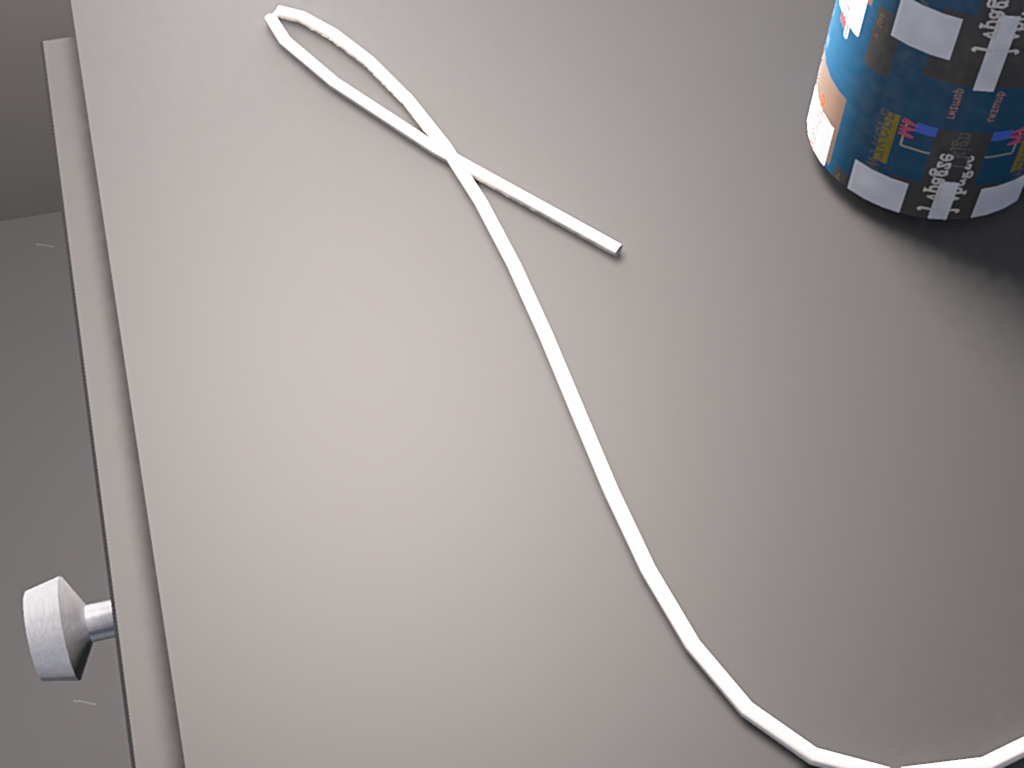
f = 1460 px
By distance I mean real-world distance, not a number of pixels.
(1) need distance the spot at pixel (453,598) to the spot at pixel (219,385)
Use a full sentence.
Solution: The straight-line distance between the spot at pixel (453,598) and the spot at pixel (219,385) is 78 millimetres.
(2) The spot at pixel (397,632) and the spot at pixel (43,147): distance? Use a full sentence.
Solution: The spot at pixel (397,632) and the spot at pixel (43,147) are 907 millimetres apart.
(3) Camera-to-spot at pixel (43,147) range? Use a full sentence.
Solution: From the viewpoint of this photo, the spot at pixel (43,147) is 1109 millimetres away.
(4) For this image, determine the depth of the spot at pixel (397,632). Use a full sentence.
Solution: Looking through the camera, the spot at pixel (397,632) is about 298 millimetres away.
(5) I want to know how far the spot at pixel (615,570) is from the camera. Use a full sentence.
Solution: From the viewpoint of this photo, the spot at pixel (615,570) is 308 millimetres away.
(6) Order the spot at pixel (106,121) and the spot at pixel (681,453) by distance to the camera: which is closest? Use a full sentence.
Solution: Comparing how far the spot at pixel (106,121) and the spot at pixel (681,453) are from the camera, the nearer is the spot at pixel (681,453).
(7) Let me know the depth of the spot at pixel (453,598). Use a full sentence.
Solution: From the look of it, the spot at pixel (453,598) is 303 millimetres from the camera.
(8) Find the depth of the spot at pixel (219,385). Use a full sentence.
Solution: Looking through the camera, the spot at pixel (219,385) is about 336 millimetres away.
